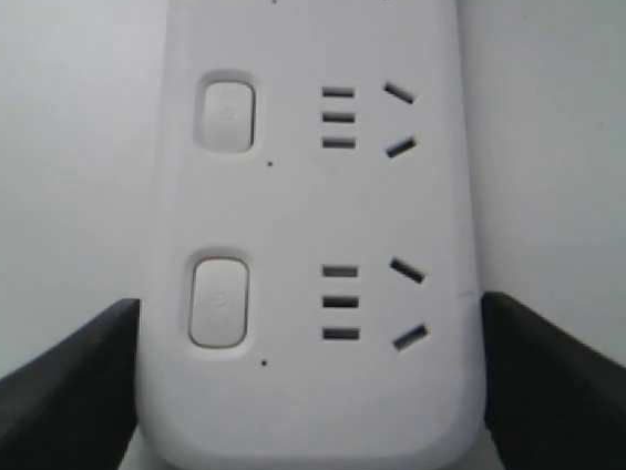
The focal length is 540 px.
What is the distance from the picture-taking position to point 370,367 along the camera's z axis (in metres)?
0.102

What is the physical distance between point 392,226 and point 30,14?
0.383 ft

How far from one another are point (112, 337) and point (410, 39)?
0.087 m

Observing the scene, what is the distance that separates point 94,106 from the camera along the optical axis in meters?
0.143

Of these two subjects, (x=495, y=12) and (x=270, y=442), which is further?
(x=495, y=12)

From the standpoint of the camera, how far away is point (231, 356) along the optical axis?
0.331ft

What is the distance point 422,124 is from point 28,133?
0.327 ft

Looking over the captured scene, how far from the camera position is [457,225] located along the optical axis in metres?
0.111

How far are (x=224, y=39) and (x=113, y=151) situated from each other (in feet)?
0.150

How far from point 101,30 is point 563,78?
132 mm

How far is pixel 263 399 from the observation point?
9.9 cm

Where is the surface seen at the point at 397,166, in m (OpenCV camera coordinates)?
(0.017, -0.014, 0.112)

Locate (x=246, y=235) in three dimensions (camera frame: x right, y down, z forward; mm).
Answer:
(-13, 0, 106)

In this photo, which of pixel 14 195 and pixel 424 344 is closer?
pixel 424 344

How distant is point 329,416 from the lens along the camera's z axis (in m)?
0.099

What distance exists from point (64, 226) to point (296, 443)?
0.079 metres

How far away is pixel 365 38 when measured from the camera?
11.9 cm

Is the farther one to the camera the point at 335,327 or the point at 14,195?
the point at 14,195

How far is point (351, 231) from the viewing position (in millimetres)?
108

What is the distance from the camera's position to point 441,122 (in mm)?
116

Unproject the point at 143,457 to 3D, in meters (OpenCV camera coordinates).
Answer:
(-0.038, 0.049, 0.124)
